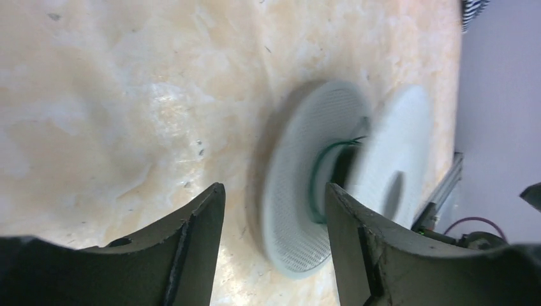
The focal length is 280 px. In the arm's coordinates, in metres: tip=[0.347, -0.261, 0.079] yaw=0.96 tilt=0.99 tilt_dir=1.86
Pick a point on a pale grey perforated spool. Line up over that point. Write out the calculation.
Pale grey perforated spool: at (331, 114)
Where the gripper would land: (213, 169)
Error right in the picture ≈ 0.138 m
Error up in the picture ≈ 0.038 m
Picture right, in the arm's axes = (cos(yaw), sin(yaw)) = (cos(0.96), sin(0.96)) = (0.574, 0.819)
Picture up, in the arm's axes = (-sin(yaw), cos(yaw)) = (-0.819, 0.574)
Move = error right · picture right + error up · picture up = 0.138 · (0.574, 0.819) + 0.038 · (-0.819, 0.574) = (0.048, 0.135) m
Goal = tip + move = (0.347, -0.261) + (0.048, 0.135) = (0.395, -0.126) m
Distance to move = √(0.048² + 0.135²) = 0.143 m
Lined up already (within 0.02 m)? 0.143 ≥ 0.02, so no
